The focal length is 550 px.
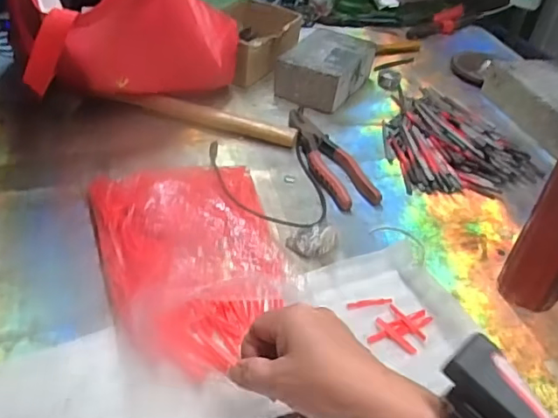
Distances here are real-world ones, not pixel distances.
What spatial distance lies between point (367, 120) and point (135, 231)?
0.40 m

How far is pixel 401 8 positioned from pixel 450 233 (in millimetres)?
630

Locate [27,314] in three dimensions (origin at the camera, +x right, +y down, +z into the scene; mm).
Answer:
(-221, 93, 485)

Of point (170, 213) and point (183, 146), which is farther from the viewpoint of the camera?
point (183, 146)

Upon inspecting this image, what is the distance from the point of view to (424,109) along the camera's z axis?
30.97 inches

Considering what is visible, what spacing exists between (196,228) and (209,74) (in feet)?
0.91

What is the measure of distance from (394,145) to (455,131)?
8.1 cm

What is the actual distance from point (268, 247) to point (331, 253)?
0.315ft

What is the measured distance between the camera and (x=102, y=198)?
0.57 meters

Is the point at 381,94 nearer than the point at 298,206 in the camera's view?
No

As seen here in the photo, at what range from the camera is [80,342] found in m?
0.47

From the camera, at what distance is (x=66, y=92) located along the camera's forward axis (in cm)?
74.3

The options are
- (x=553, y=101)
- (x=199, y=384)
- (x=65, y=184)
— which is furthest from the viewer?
(x=553, y=101)

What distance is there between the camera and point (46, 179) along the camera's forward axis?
2.072 ft

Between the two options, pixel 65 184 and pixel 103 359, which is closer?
pixel 103 359

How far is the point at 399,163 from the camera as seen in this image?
71.2 cm

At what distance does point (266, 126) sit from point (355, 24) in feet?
1.43

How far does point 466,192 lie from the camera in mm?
684

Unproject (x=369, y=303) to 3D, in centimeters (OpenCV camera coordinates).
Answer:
(8.6, 8.9, 52.0)

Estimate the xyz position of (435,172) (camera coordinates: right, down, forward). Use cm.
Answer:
(19.6, -4.5, 68.7)

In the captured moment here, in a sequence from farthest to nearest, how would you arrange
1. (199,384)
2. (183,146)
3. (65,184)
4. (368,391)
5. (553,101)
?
(553,101) → (183,146) → (65,184) → (199,384) → (368,391)

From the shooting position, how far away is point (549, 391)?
47.1 cm

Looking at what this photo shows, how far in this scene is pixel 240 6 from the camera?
0.96 metres
